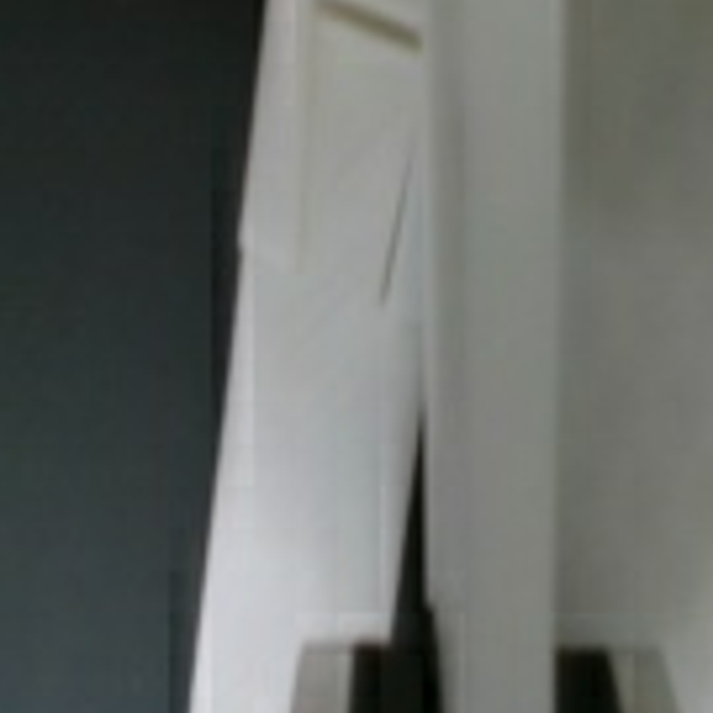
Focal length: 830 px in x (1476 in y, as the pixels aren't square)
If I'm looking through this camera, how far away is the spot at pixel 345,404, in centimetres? 9 centimetres
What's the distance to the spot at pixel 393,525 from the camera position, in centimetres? 9 centimetres
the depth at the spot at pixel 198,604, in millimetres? 128 millimetres
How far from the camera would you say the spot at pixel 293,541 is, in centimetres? 9 centimetres
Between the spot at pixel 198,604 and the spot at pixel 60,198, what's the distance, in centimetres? 4 centimetres
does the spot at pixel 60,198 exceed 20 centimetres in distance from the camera no
